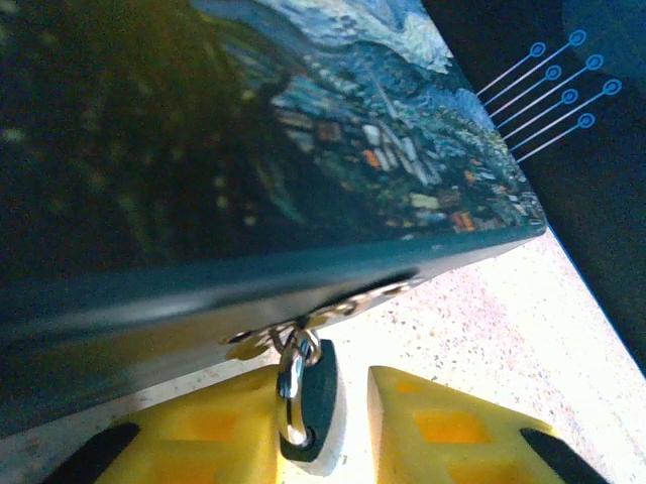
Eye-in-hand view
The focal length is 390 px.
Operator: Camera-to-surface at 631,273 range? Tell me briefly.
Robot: The surface at 631,273 sits about 484 millimetres away.
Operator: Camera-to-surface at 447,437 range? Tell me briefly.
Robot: The surface at 447,437 sits about 71 millimetres away.
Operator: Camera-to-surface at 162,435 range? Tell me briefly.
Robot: The surface at 162,435 sits about 62 millimetres away.
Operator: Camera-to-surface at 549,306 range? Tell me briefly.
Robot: The surface at 549,306 sits about 329 millimetres away.
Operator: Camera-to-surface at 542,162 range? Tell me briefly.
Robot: The surface at 542,162 sits about 522 millimetres away.
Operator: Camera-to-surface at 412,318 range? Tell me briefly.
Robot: The surface at 412,318 sits about 179 millimetres away.
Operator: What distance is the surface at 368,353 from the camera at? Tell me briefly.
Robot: Roughly 148 millimetres.
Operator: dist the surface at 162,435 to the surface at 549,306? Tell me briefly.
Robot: They're about 345 millimetres apart.
